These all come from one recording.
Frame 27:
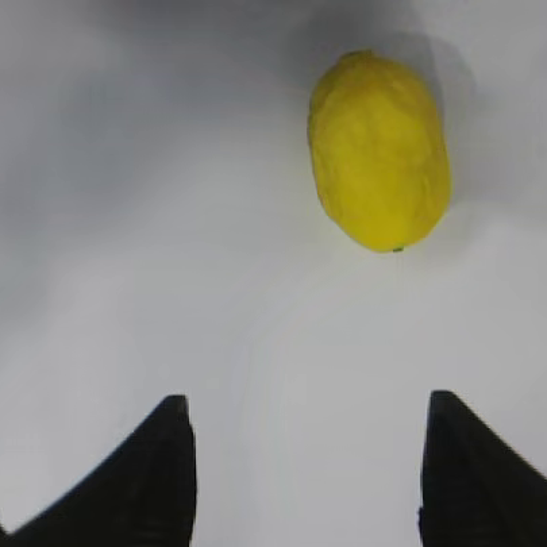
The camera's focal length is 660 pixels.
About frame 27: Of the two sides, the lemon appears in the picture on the right.
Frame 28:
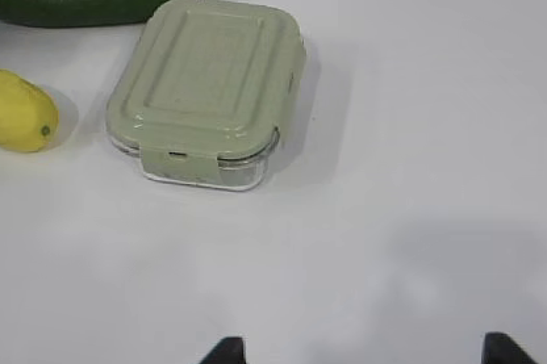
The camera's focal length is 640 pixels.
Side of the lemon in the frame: left.
